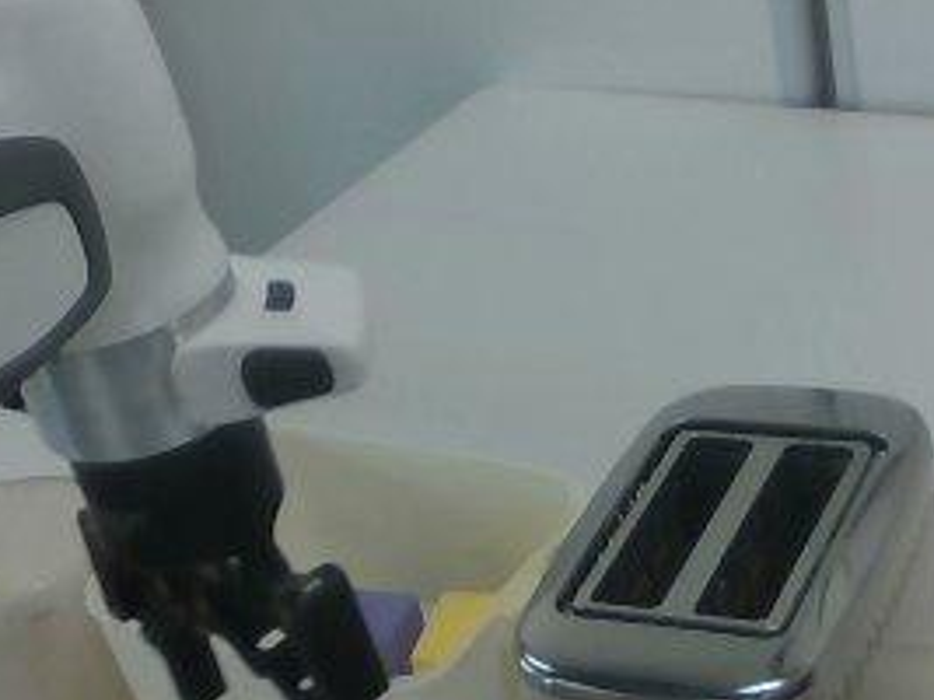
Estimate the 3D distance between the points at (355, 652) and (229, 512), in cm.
7.2
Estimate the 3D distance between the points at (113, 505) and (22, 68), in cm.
17.7
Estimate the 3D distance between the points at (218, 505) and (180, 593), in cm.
7.4
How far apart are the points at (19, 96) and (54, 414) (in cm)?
12.8
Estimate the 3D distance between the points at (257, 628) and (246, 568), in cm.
3.1
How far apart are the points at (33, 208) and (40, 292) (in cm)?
2.7
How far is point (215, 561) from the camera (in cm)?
80.5
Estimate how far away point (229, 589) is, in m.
0.811
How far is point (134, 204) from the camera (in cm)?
71.2
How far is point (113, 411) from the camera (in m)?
0.746
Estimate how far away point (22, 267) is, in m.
0.666
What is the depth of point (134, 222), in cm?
71.6
